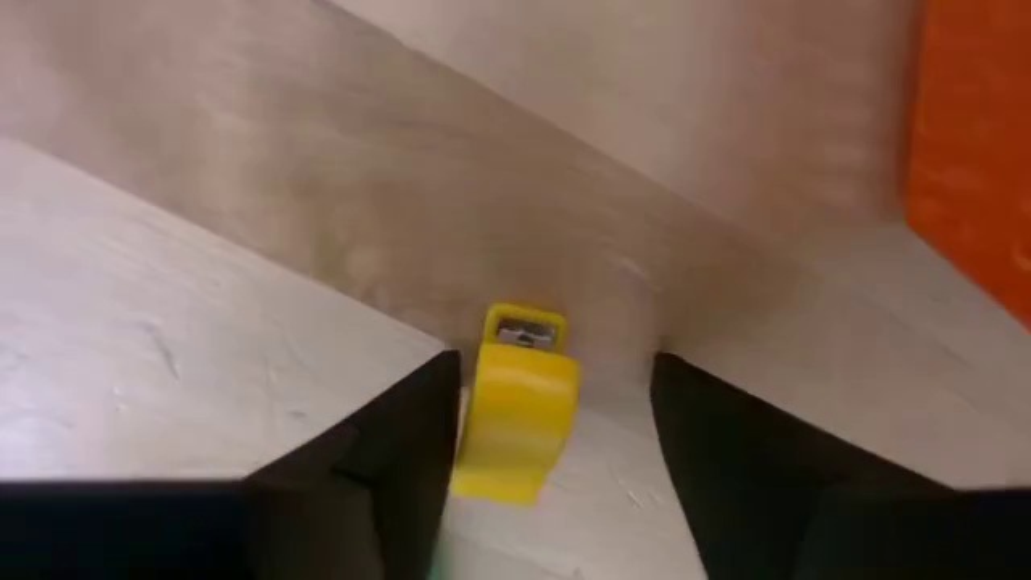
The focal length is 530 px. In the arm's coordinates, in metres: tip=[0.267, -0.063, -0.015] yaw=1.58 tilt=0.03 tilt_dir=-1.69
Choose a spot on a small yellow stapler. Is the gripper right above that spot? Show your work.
Small yellow stapler: at (516, 400)
Going straight down, the gripper lands at: (563, 378)
Offset right in the picture ≈ -0.009 m
Offset up in the picture ≈ 0.007 m, after correcting for the viewing angle (in raw pixels, the point is below the landing spot)
Picture right, in the arm's axes = (cos(yaw), sin(yaw)) = (cos(1.58), sin(1.58)) = (-0.009, 1.000)
Picture up, in the arm's axes = (-sin(yaw), cos(yaw)) = (-1.000, -0.009)
Move = offset right * picture right + offset up * picture up = -0.009 * (-0.009, 1.000) + 0.007 * (-1.000, -0.009) = (-0.007, -0.009) m
Goal = tip + move = (0.267, -0.063) + (-0.007, -0.009) = (0.260, -0.072) m
Length of the move = sqrt((-0.007)^2 + (-0.009)^2) = 0.011 m
Lined up (within 0.02 m)? 0.011 < 0.02, so yes
